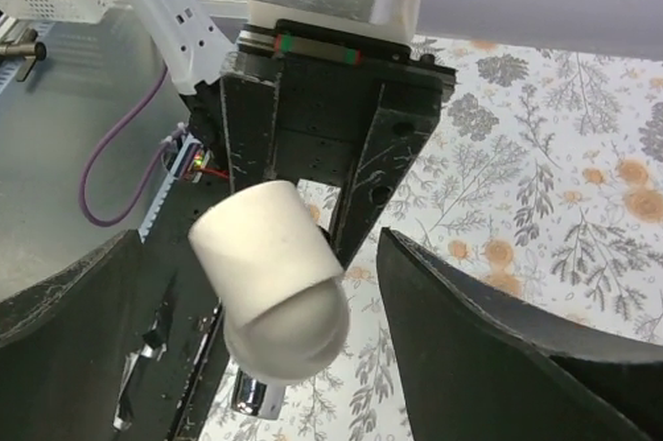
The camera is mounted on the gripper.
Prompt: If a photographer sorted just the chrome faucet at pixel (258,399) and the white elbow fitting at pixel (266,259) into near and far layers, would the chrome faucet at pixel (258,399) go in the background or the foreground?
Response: The background.

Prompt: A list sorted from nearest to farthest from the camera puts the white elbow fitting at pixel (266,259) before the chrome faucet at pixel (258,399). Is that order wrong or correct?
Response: Correct.

